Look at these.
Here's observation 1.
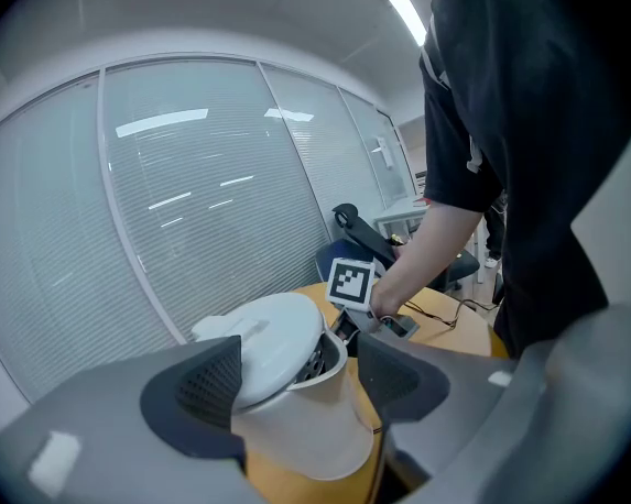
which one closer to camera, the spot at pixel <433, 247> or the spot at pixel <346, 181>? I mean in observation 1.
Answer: The spot at pixel <433, 247>
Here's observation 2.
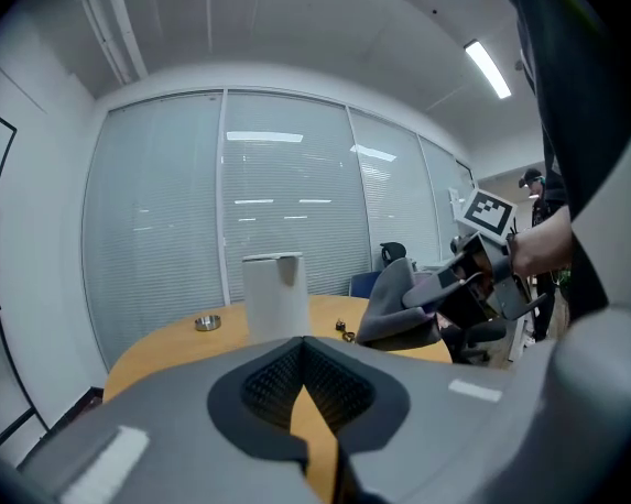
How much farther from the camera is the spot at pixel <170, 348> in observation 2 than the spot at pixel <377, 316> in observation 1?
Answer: 5.0in
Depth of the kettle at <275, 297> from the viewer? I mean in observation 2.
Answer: About 11.6in
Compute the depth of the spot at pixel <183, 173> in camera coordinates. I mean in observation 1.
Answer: About 24.2in
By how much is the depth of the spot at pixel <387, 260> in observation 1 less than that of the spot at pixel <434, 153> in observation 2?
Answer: 37.1in
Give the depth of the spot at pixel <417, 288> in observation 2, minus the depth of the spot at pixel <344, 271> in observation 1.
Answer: -1.7in
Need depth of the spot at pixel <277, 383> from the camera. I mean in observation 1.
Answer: About 2.9in
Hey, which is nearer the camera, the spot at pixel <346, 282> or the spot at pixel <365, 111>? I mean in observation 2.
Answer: The spot at pixel <346, 282>
